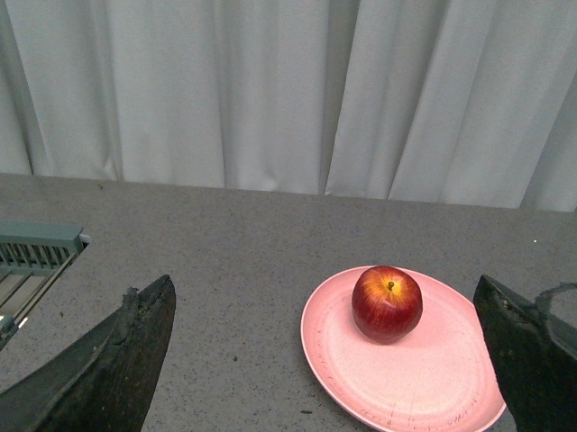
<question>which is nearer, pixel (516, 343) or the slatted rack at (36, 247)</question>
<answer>It looks like pixel (516, 343) is nearer.</answer>
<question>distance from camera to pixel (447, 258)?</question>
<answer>Somewhere near 57.1 cm.</answer>
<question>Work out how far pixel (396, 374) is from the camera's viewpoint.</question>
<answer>It's roughly 38.2 cm from the lens.</answer>
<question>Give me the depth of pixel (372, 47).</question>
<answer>I'd estimate 55.6 cm.</answer>
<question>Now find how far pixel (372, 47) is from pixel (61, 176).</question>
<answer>Straight line: 63.8 cm.</answer>
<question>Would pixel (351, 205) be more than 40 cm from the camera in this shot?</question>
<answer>Yes.</answer>
